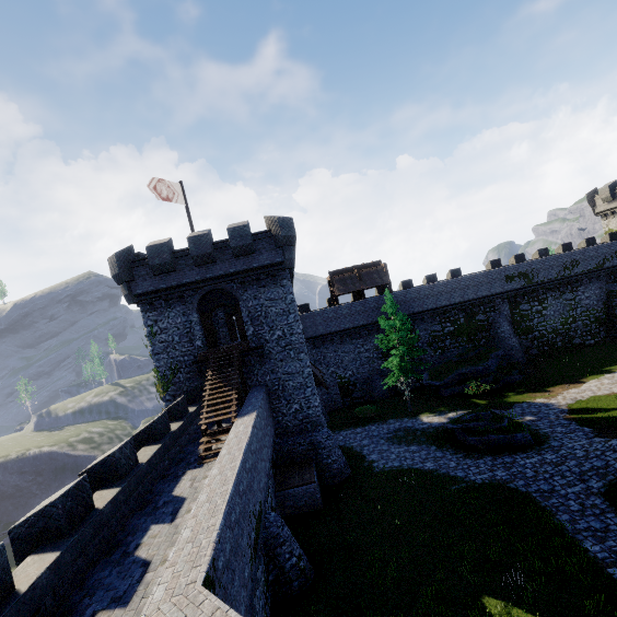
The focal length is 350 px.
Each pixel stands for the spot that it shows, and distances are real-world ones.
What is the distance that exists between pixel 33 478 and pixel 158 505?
3505 inches

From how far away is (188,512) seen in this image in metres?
10.9

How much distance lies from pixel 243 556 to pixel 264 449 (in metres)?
7.07

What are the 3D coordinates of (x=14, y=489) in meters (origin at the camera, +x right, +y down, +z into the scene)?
(-62.97, 38.85, 74.05)

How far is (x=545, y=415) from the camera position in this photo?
2398 cm

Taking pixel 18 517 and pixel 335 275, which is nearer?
pixel 335 275

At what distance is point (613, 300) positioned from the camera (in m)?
38.2

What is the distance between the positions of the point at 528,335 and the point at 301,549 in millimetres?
34512

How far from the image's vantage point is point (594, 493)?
1525cm

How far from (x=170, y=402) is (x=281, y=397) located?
7.19m

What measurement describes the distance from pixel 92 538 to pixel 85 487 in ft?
4.57

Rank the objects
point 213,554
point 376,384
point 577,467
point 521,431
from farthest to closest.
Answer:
point 376,384 → point 521,431 → point 577,467 → point 213,554

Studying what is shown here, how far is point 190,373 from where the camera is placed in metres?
22.5

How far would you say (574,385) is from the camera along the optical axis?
2814cm

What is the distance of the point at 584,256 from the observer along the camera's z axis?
38034mm

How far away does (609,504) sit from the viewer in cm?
1451

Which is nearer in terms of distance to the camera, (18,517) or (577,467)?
(577,467)

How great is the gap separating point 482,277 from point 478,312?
12.4 ft

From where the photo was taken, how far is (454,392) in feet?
103

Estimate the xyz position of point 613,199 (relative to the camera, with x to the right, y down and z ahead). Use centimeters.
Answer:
(3669, -1308, 4262)

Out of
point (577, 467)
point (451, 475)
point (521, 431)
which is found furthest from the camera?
point (521, 431)

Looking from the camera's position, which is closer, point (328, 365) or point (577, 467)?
point (577, 467)

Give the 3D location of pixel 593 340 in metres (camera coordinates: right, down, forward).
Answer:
(31.29, 3.58, 38.64)
